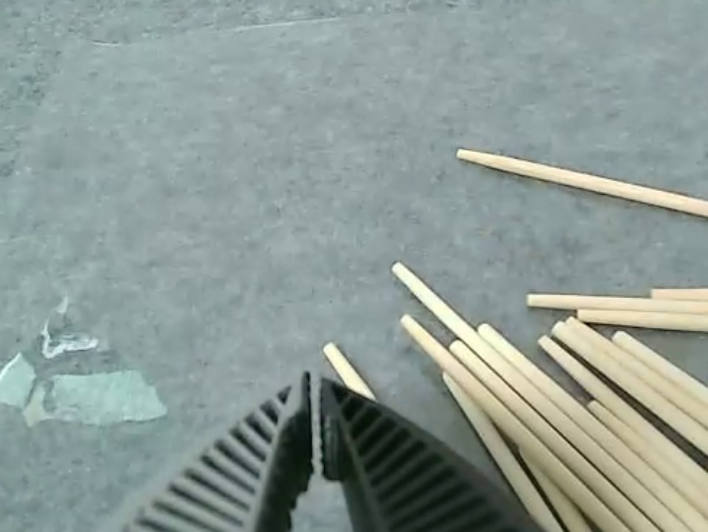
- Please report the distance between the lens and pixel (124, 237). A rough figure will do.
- 277 millimeters.
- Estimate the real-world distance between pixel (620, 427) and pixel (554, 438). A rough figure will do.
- 21 millimeters.
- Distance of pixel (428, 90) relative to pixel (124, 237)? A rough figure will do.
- 152 millimeters.
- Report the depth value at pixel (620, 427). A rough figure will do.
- 199 millimeters.
